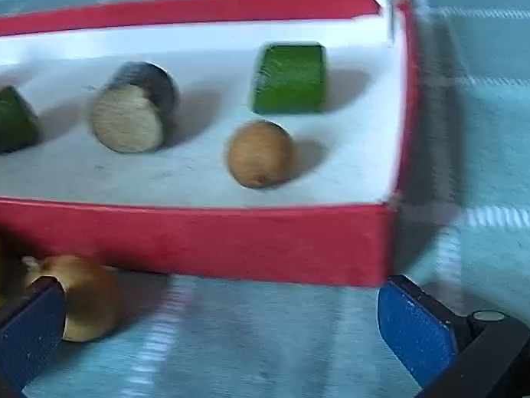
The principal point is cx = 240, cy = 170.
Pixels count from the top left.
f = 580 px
What would the coordinates of the dark cut cylinder be in the camera's reference frame (x right, y down, z forward), in centimeters?
Answer: (-3.6, -1.9, 24.4)
